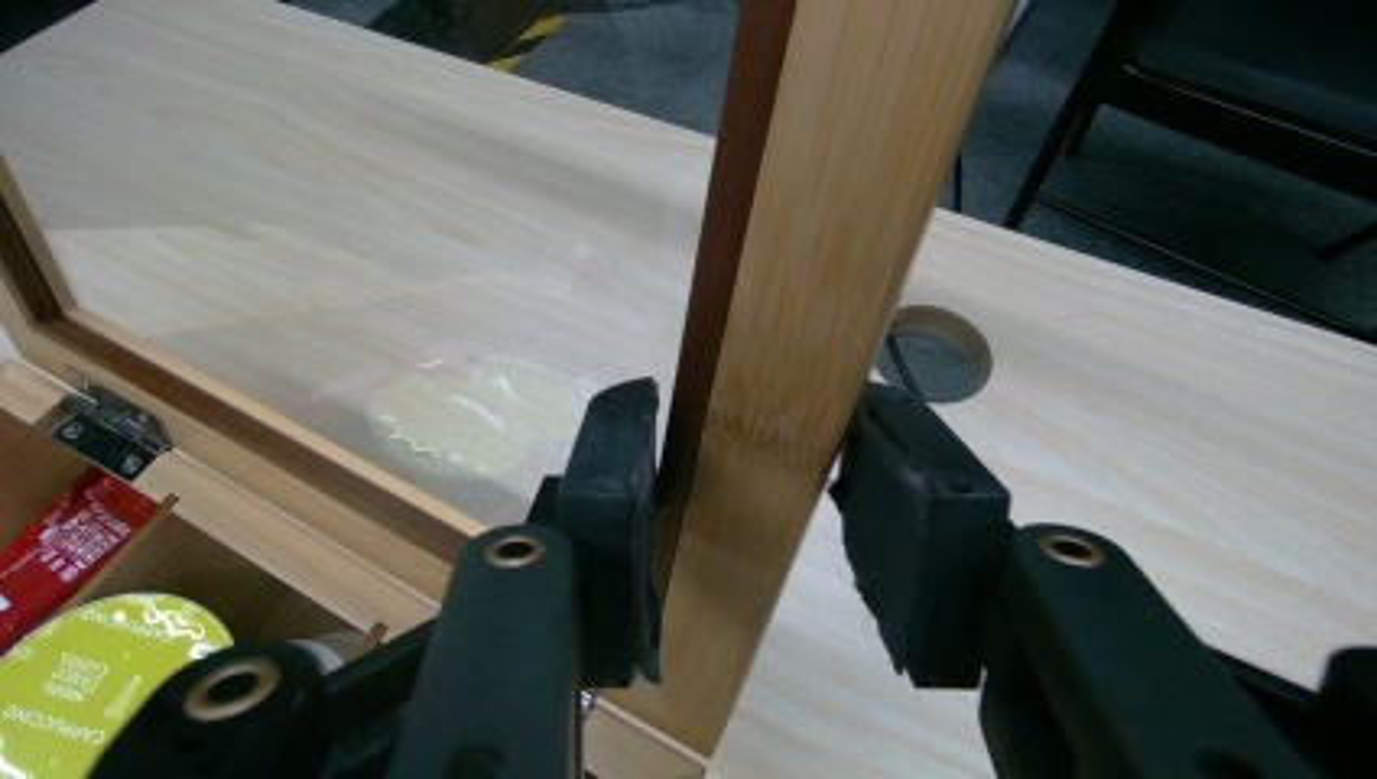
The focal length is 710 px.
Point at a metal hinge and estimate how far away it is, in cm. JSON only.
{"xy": [108, 430], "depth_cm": 19.4}
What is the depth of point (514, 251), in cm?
32.6
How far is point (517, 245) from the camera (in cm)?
32.8
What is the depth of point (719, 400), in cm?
8.3
